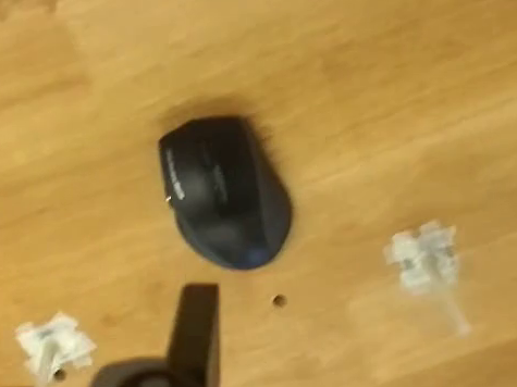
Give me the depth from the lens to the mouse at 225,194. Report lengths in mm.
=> 465 mm
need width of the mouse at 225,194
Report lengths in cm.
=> 6.7 cm
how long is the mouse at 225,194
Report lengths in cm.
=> 9.9 cm
